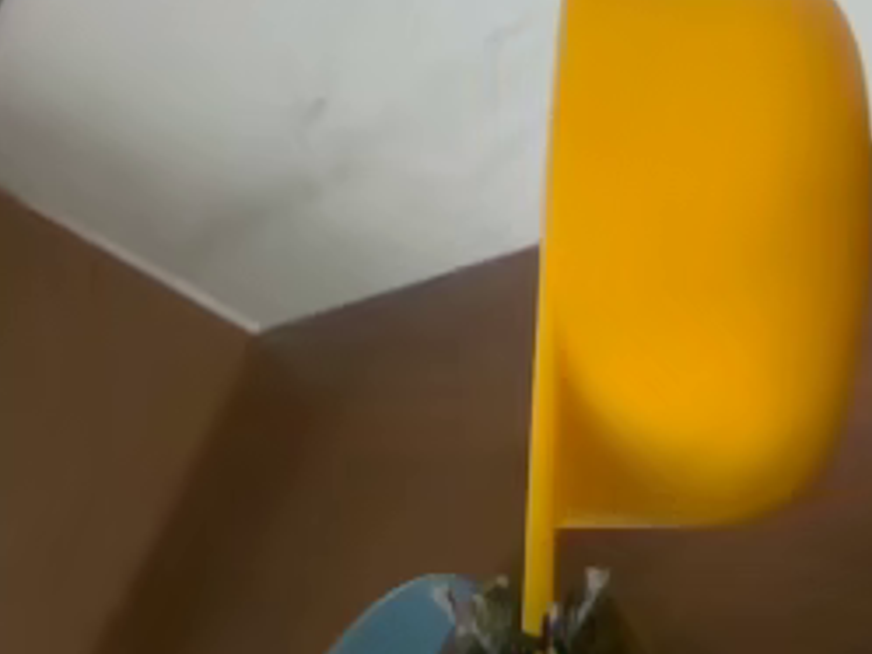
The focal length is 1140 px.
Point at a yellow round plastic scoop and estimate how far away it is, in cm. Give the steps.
Position in the image: (702, 281)
Endpoints: (539, 279), (861, 297)
Size in pixels = sqrt((861 - 539)^2 + (297 - 279)^2) = 323 px
Actual size: about 2.9 cm
Depth = focal length * actual size / size in pixels = 1140 * 2.9 / 323 = 10.2 cm
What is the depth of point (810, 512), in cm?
42.7
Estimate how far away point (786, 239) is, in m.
0.10
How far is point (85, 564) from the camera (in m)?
1.06
